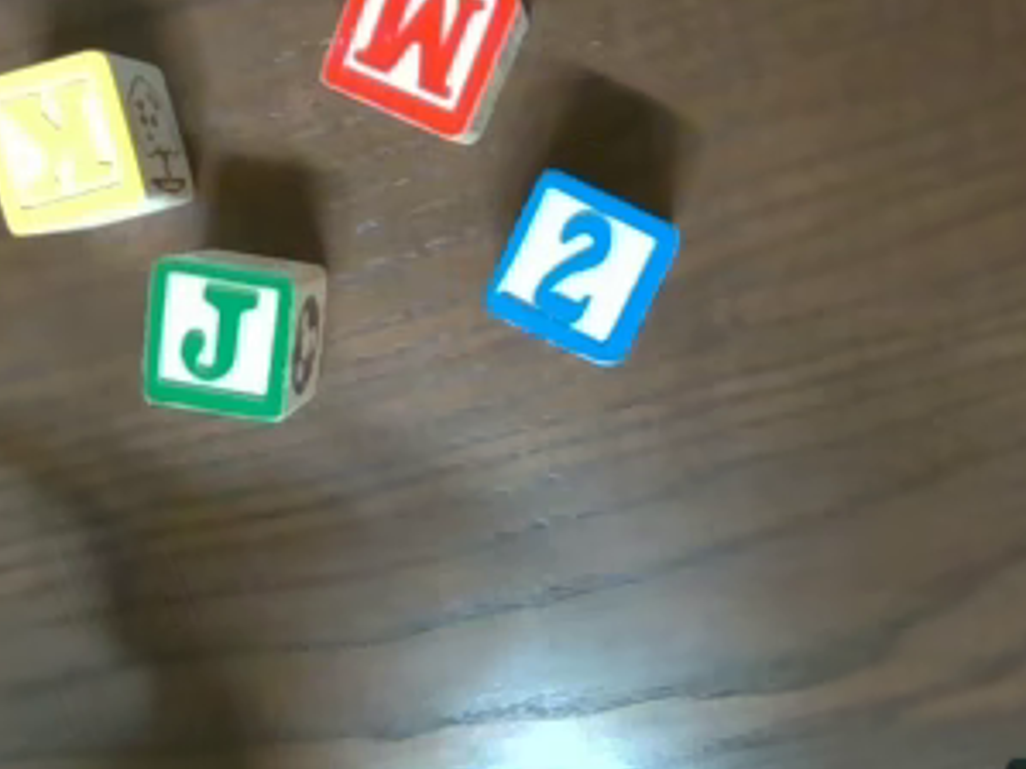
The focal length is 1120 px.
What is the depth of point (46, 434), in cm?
26.6
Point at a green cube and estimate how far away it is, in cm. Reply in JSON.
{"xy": [238, 303], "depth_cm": 22.3}
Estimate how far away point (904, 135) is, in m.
0.232
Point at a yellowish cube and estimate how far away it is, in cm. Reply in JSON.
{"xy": [77, 128], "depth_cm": 21.8}
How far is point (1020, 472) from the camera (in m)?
0.246
